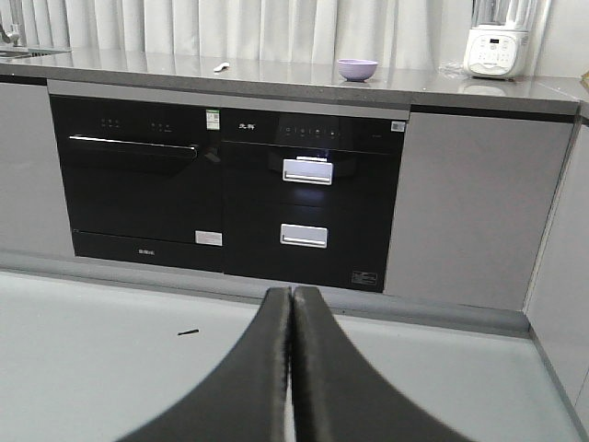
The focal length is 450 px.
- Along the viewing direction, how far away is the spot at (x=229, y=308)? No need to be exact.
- 1.7m
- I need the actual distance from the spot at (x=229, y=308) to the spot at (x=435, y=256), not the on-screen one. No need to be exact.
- 0.8m
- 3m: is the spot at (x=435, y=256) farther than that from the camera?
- No
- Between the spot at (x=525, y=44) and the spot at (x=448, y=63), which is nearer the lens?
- The spot at (x=525, y=44)
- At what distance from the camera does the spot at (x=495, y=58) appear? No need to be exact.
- 1.6m
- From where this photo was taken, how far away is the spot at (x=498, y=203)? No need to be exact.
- 1.4m
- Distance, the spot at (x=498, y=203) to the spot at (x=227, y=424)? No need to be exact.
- 1.5m
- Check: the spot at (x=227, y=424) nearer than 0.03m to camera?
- No
